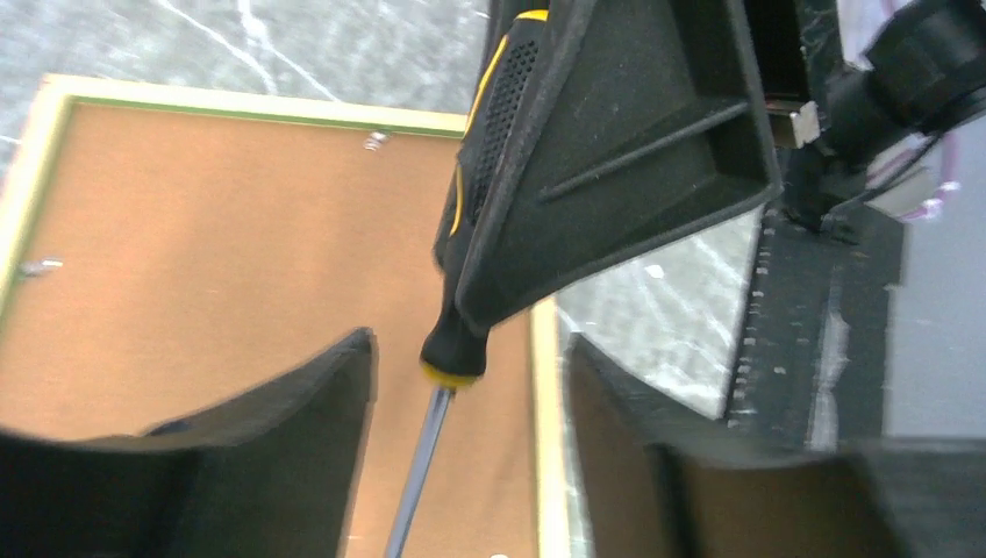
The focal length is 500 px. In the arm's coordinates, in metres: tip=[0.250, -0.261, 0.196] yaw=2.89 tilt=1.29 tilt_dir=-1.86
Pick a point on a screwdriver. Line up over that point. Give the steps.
Screwdriver: at (454, 351)
Spot straight below the gripper: (471, 341)
Error right in the image ≈ -0.006 m
Error up in the image ≈ -0.007 m
Image right, in the arm's axes = (cos(yaw), sin(yaw)) = (cos(2.89), sin(2.89)) = (-0.969, 0.249)
Image up, in the arm's axes = (-sin(yaw), cos(yaw)) = (-0.249, -0.969)
Move = error right * image right + error up * image up = -0.006 * (-0.969, 0.249) + (-0.007) * (-0.249, -0.969) = (0.008, 0.005) m
Goal = tip + move = (0.250, -0.261) + (0.008, 0.005) = (0.258, -0.256) m
Distance to move = sqrt(0.008^2 + 0.005^2) = 0.009 m
Lined up before the move (within 0.02 m)? 0.009 < 0.02, so yes
